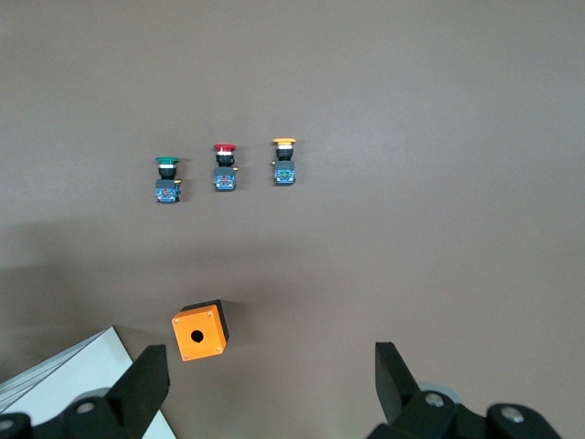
Prompt: How far does the orange box at pixel (200, 330) lie from the point of view of this shot? Reply in plain English.
Response: The camera sees the orange box at pixel (200, 330) at a depth of 598 millimetres.

Prompt: How far from the red button at pixel (225, 167) is the spot at (448, 399)? Reply in plain English.
Response: Measured in 3D, the distance from the spot at (448, 399) to the red button at pixel (225, 167) is 547 millimetres.

Prompt: Less than 400 millimetres from the camera: is that where the red button at pixel (225, 167) is?
Response: no

Prompt: Could you estimate how far the yellow button at pixel (283, 162) is from the camera? Reply in plain English.
Response: From the lens, the yellow button at pixel (283, 162) is about 604 millimetres away.

Prompt: Tell me if the spot at (342, 82) is beyond 340 millimetres from the camera.
Response: yes

Prompt: how far between the orange box at pixel (200, 330) and the spot at (263, 192)
Reply in plain English.
Response: The vector from the orange box at pixel (200, 330) to the spot at (263, 192) has a length of 262 millimetres.

Prompt: Taking depth into account, what's the distance between the spot at (307, 299) and the yellow button at pixel (283, 162)? Reply in plain English.
Response: The straight-line distance between the spot at (307, 299) and the yellow button at pixel (283, 162) is 255 millimetres.

